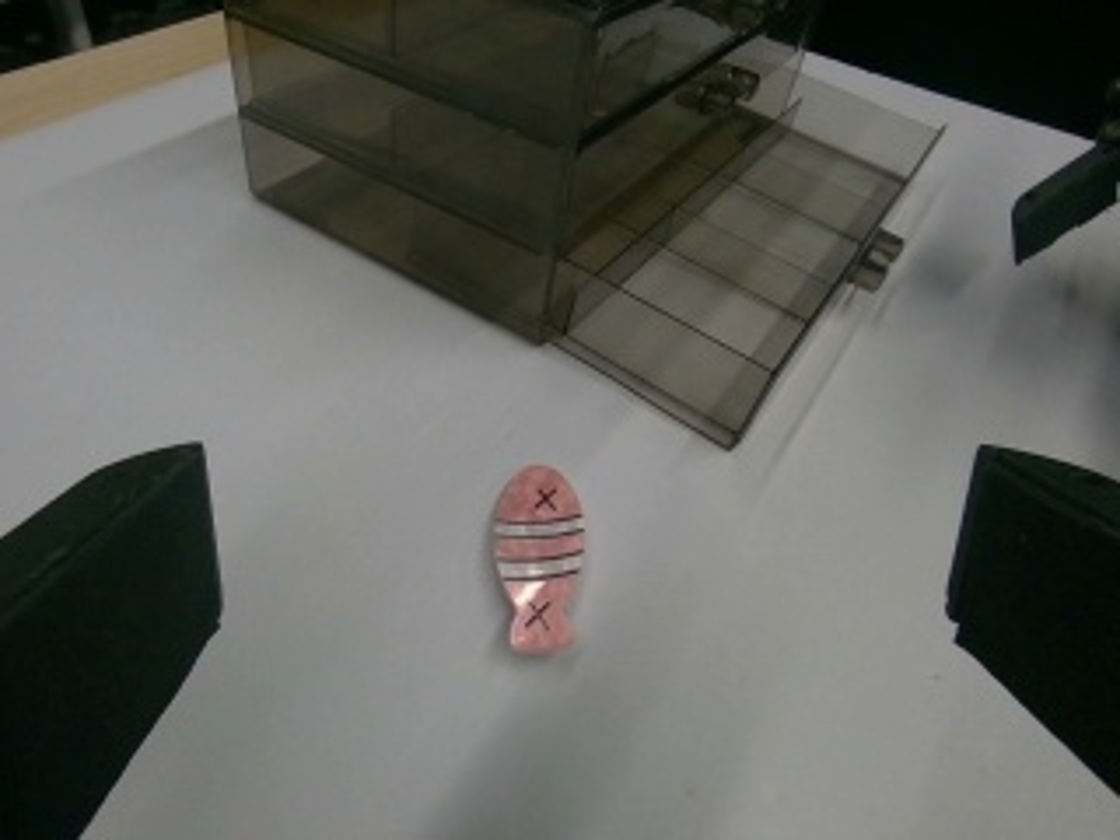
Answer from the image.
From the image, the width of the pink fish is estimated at 0.022 meters.
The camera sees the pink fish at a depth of 0.199 meters.
